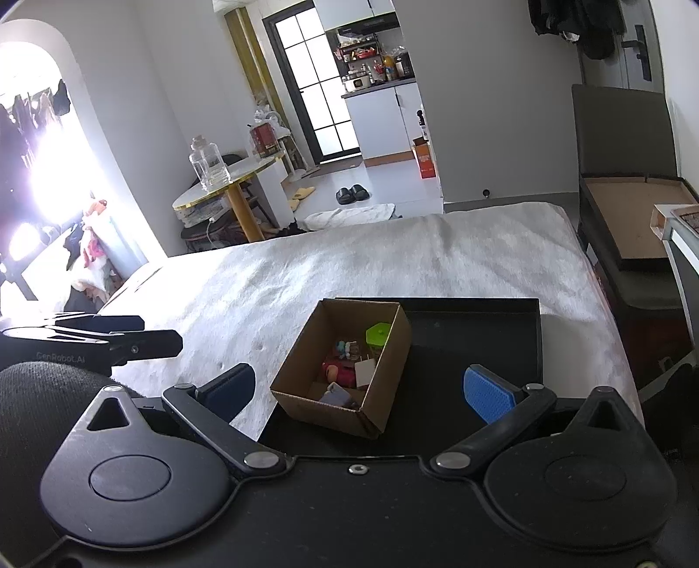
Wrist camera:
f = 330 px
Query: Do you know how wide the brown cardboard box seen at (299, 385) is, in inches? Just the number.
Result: 6.7
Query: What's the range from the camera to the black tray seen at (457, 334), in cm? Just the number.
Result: 53.2
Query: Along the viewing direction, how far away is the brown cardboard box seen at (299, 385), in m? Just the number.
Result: 0.498
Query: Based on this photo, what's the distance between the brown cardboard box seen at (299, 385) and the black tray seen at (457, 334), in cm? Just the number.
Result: 27.5
